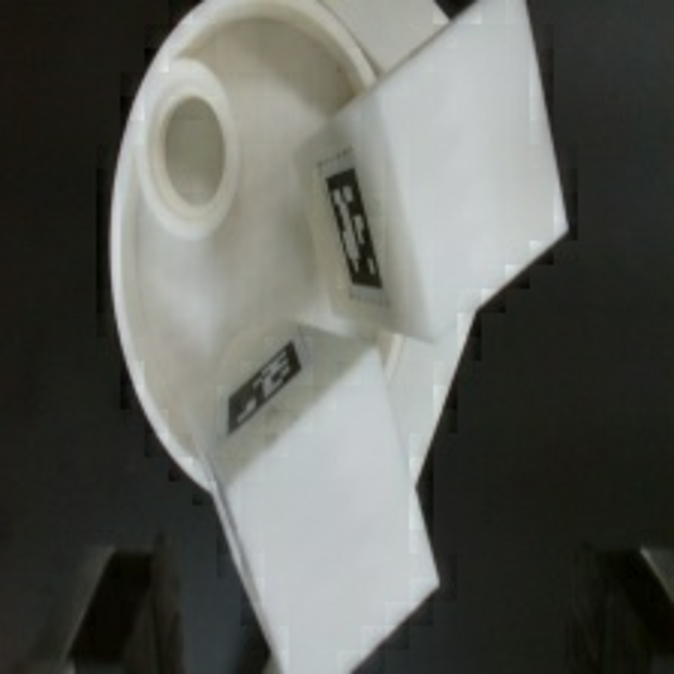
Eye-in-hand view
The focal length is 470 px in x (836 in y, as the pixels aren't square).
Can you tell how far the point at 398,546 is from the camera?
Roughly 10.3 cm from the viewpoint.

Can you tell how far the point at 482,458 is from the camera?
Roughly 21.5 cm from the viewpoint.

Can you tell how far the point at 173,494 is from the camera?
Roughly 19.5 cm from the viewpoint.

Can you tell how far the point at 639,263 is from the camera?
Roughly 21.9 cm from the viewpoint.

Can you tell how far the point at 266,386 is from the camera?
Roughly 12.4 cm from the viewpoint.

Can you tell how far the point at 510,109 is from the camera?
Roughly 10.7 cm from the viewpoint.

